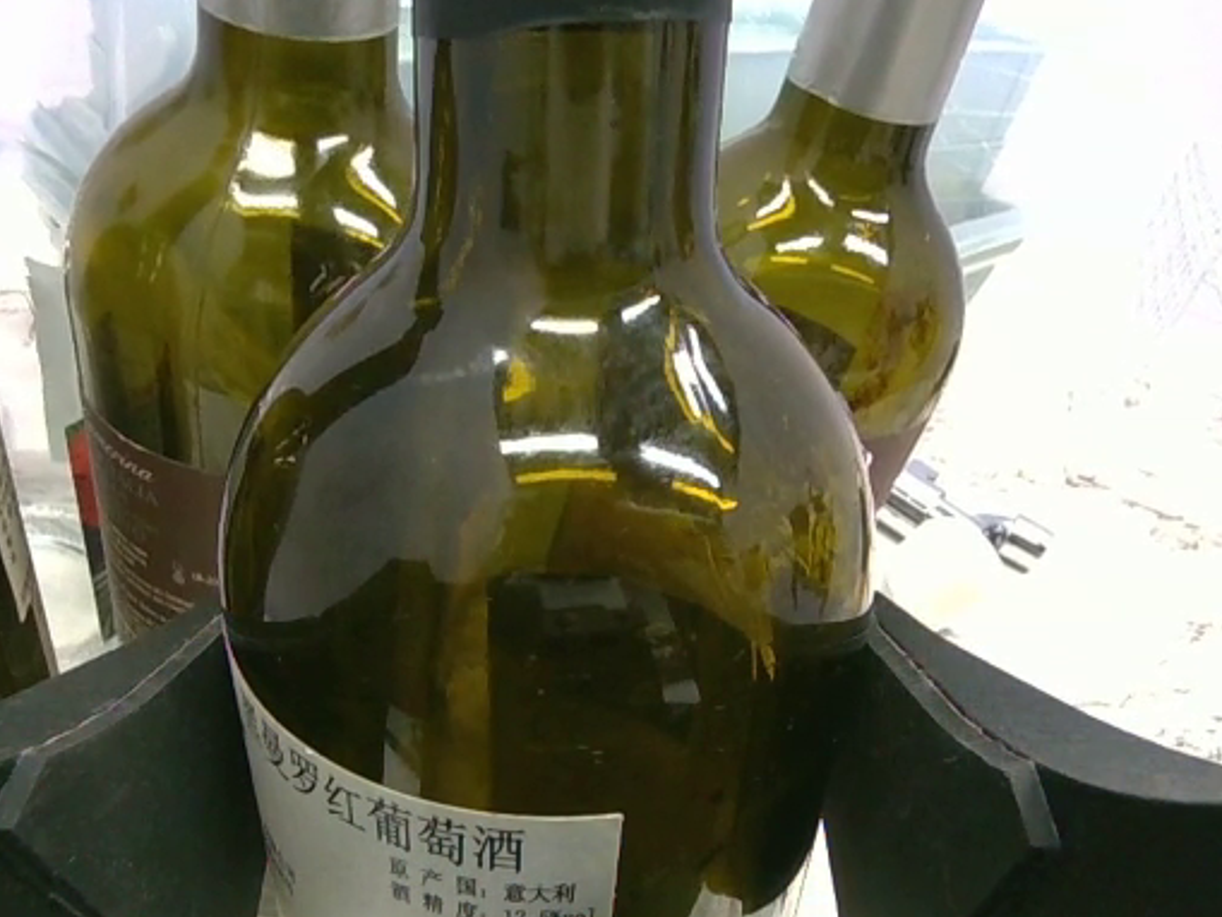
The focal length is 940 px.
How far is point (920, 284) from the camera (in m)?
0.179
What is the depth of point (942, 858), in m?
0.084
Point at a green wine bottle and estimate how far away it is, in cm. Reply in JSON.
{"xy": [548, 546], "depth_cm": 7.9}
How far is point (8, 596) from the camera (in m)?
0.156
